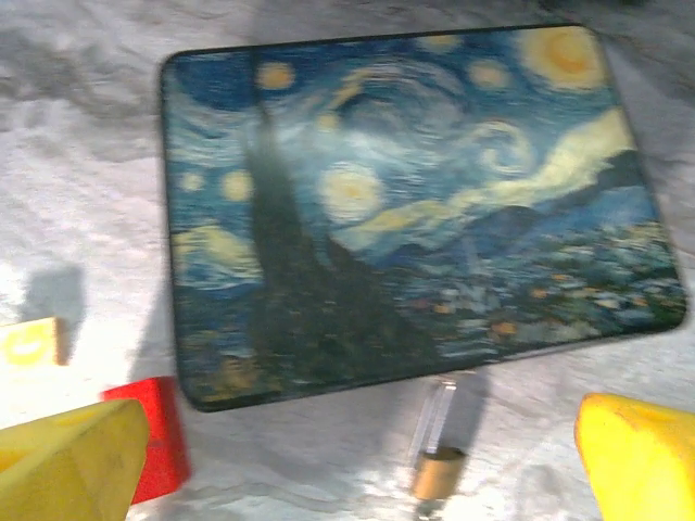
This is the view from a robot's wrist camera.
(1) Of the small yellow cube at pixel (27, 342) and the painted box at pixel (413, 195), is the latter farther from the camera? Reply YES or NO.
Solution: NO
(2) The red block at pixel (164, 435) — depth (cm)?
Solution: 22.3cm
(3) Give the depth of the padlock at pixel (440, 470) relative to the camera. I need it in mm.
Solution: 234mm
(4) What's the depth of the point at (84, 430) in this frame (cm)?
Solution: 7.4cm
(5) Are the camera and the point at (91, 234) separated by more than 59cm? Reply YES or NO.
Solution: NO
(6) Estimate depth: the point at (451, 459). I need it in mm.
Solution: 237mm
